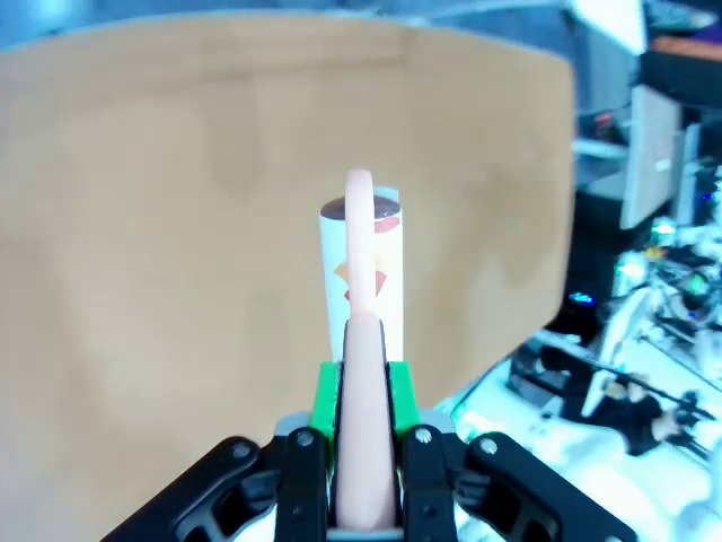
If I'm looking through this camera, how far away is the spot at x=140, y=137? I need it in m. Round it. Around 0.28 meters.
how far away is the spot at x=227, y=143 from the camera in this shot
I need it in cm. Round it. 33 centimeters from the camera.
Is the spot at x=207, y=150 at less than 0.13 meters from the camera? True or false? False.
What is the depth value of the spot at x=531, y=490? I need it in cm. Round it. The spot at x=531, y=490 sits about 8 centimeters away.
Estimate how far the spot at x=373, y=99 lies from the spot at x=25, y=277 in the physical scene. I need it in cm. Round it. About 38 centimeters apart.
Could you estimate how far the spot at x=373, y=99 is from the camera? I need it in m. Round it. I'd say 0.41 meters.
